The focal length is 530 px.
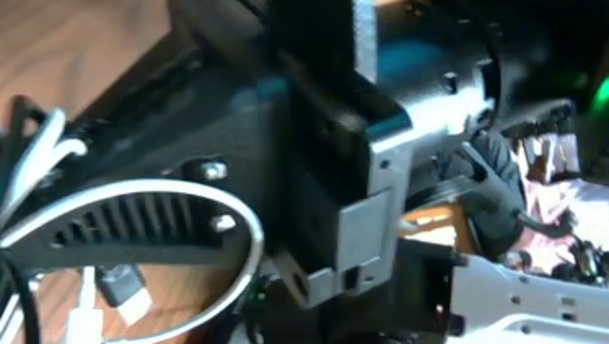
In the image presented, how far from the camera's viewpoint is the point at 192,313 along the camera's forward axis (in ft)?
1.244

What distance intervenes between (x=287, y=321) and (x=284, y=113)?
0.257 meters

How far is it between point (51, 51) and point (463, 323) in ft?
0.958

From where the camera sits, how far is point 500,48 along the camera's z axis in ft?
0.570

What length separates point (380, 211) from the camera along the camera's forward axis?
139mm

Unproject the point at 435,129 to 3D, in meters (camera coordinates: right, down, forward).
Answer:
(0.040, -0.013, 0.169)

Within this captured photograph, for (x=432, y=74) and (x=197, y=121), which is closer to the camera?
(x=197, y=121)

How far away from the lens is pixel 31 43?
292mm

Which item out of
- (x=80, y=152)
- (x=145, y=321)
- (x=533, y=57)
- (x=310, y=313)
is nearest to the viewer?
(x=80, y=152)

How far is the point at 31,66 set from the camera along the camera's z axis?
0.290m

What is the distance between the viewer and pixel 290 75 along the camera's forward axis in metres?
0.140

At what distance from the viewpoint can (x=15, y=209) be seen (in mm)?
125

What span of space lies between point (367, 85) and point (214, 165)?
0.144ft

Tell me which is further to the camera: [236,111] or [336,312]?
[336,312]

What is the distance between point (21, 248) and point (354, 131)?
0.090m

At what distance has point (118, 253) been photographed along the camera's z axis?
0.483 feet

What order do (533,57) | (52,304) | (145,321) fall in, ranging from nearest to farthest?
(533,57)
(52,304)
(145,321)

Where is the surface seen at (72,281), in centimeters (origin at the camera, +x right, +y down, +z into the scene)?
(-13.4, 6.3, 29.1)

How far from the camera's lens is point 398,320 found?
31.9 centimetres

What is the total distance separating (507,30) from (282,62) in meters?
0.079

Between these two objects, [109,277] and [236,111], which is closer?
[236,111]

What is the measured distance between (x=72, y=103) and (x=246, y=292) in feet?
0.577

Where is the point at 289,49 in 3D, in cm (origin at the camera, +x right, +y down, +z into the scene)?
(-0.5, -3.3, 14.7)
